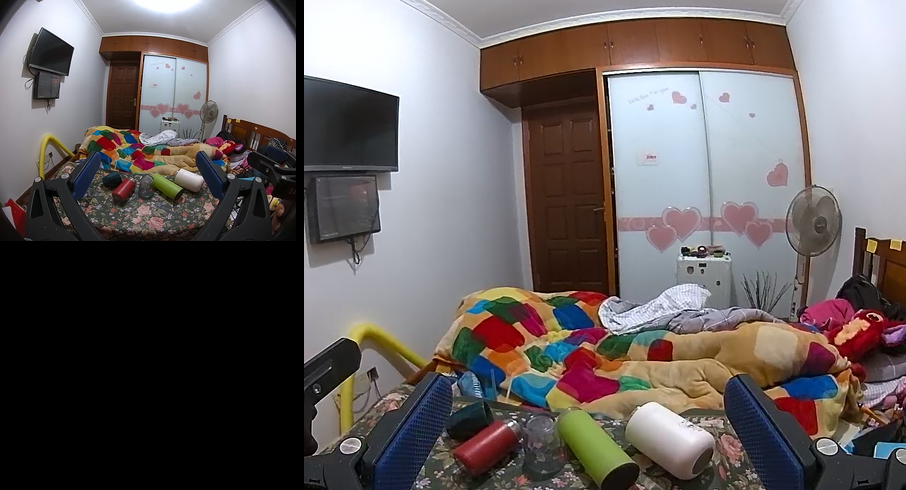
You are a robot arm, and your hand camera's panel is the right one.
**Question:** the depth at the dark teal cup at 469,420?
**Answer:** Its depth is about 48.9 centimetres.

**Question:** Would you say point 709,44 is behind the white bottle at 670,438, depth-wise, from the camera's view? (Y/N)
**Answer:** Y

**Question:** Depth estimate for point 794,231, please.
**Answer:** Somewhere near 170.4 centimetres.

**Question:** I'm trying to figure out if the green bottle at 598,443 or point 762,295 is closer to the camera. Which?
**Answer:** The green bottle at 598,443, I think.

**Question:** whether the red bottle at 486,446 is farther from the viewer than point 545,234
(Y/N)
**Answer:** N

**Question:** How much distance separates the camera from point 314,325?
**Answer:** The camera is 95.3 centimetres from point 314,325.

